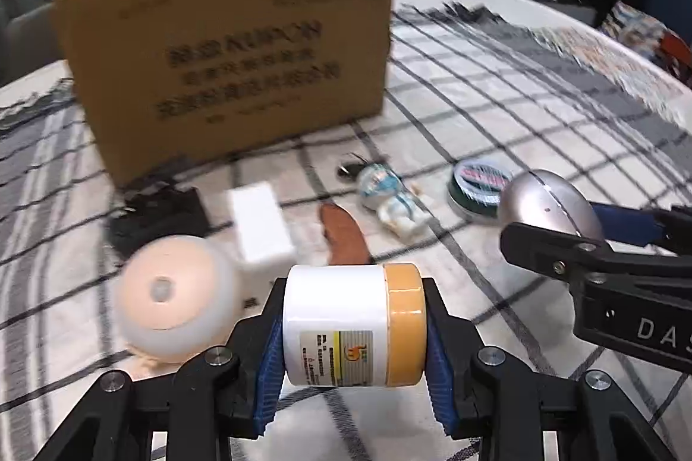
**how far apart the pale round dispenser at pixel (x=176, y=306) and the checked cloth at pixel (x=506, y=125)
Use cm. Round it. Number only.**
31

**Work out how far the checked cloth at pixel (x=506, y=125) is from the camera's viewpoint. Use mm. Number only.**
320

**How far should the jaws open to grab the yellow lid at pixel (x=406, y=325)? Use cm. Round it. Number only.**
1

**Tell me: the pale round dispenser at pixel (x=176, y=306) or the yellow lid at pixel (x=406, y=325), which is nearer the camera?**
yellow lid

